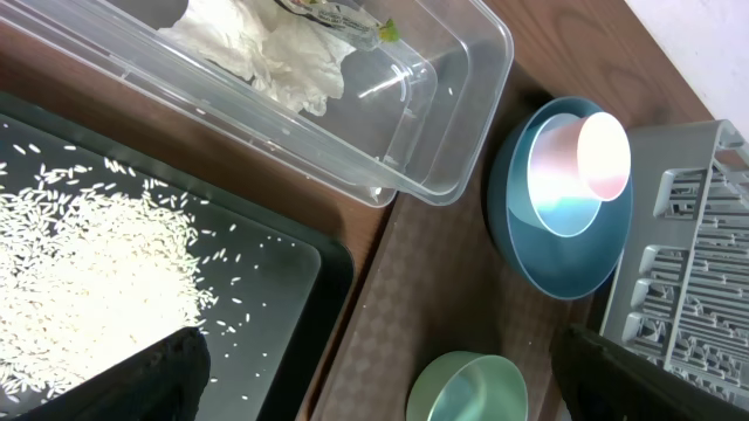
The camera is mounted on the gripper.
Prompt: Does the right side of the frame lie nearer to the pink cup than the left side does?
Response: Yes.

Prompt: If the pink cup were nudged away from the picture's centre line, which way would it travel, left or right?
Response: Right.

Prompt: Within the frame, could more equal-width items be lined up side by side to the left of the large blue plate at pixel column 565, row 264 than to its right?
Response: Yes.

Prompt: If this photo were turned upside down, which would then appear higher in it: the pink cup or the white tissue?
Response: The pink cup.

